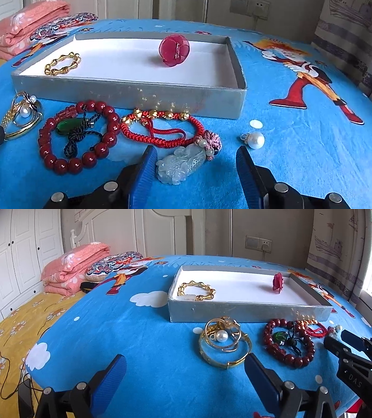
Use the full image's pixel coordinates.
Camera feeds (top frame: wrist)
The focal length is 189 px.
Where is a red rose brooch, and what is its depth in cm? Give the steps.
Location: (174, 51)
Opposite edges: (168, 35), (181, 63)
Span in pixels = √((181 - 168)² + (63 - 35)²) = 31 px
Actual span ≈ 4.2 cm
Distance from the camera = focal length × actual span / span in pixels = 189 × 4.2 / 31 = 25.6 cm
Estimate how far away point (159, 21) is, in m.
0.510
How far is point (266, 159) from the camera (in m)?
0.136
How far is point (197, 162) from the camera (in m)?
0.122
